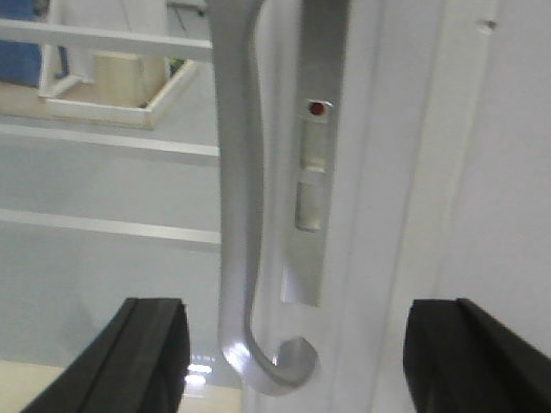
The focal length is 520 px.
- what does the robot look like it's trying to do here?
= it seems to be reaching for a door handle, probably to open the door.
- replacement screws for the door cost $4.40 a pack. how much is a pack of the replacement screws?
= a pack costs $4.40.
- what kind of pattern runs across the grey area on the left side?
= pale horizontal bars
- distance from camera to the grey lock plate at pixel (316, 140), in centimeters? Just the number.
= 29.1
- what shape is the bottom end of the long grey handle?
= it curves round into a hook, a bit like the letter j.
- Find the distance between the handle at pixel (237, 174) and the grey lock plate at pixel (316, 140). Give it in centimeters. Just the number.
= 5.7
